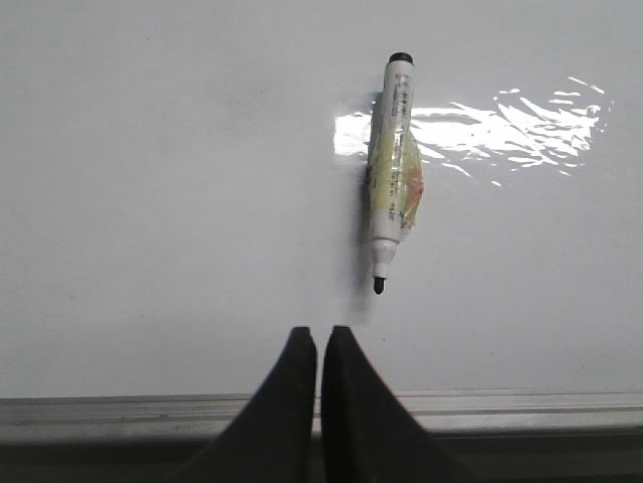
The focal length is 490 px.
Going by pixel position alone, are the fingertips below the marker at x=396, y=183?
Yes.
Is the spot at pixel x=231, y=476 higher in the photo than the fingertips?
No.
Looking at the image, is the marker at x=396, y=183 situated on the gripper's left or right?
Easy: right.
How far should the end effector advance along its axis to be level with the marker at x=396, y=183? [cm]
14.0 cm or so.
